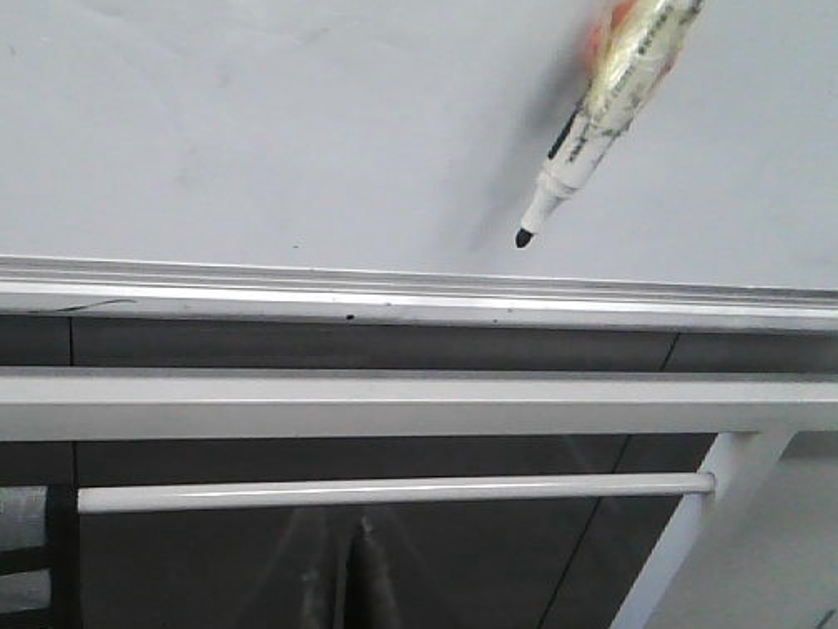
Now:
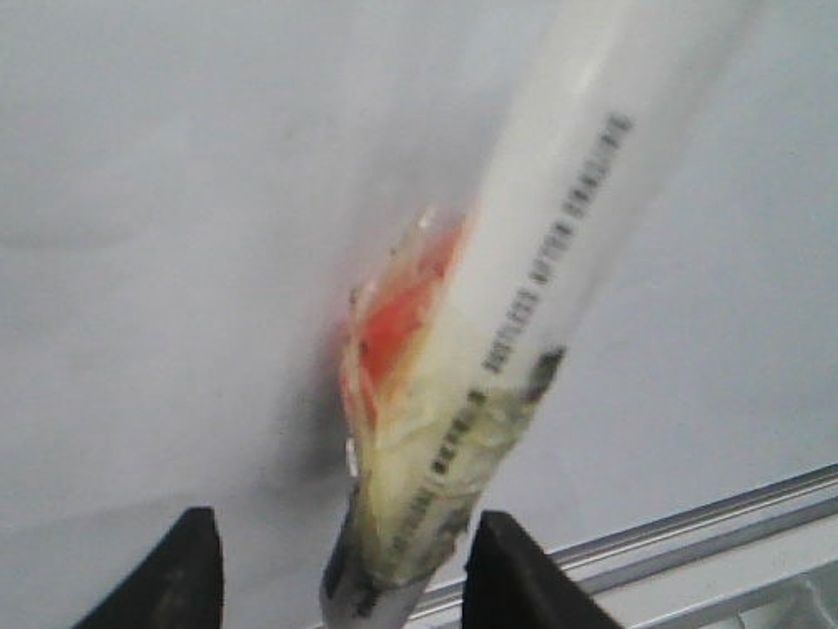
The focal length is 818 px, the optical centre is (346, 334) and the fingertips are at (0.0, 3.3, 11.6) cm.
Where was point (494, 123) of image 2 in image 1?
out of view
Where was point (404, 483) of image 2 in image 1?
[622, 65]
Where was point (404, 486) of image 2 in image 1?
[621, 67]
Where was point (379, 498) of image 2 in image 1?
[602, 84]
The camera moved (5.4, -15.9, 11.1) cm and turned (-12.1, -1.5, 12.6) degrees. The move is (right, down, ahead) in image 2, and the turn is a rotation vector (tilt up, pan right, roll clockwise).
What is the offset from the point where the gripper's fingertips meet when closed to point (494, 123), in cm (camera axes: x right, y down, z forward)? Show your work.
In image 1: out of view, so can't triangulate
Depth by eye ≈ 9.7 cm
Right of the camera = (x - centre x) * depth / focal length = (494 - 346) * 9.7 / 818 = 1.8 cm
Down from the camera = (y - centre y) * depth / focal length = (123 - 334) * 9.7 / 818 = -2.5 cm
Offset = (right, down, depth) - fingertips = (1.8, -2.5, 9.7) - (0.0, 3.3, 11.6) = (1.8, -5.8, -1.9) cm
If I closed now, would that point be between the fingertips? no
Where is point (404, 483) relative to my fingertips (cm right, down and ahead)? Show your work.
In image 1: (622, 65)
Lens distortion: small
Corrected for the turn = (622, 65) rotated by (12.1, 1.5, -12.6) degrees = (584, -212)
Shift in y = -212 - 483 = -695 px
Pixels from centre = -212 - 334 = -546 px
Depth = (focal length * move down - pixels from centre * move ahead) / shift = (818 * (-15.9) - (-546) * 11.1) / (-695) = (-13006.2 - (-6060.6)) / (-695) = -6945.6 / (-695) = 10.0 cm
Right of the camera = (x - centre x) * depth / focal length = (404 - 346) * 10.0 / 818 = 0.7 cm
Down from the camera = (y - centre y) * depth / focal length = (483 - 334) * 10.0 / 818 = 1.8 cm
Offset = (right, down, depth) - fingertips = (0.7, 1.8, 10.0) - (0.0, 3.3, 11.6) = (0.7, -1.5, -1.6) cm
If I closed now, would that point be between the fingertips? no
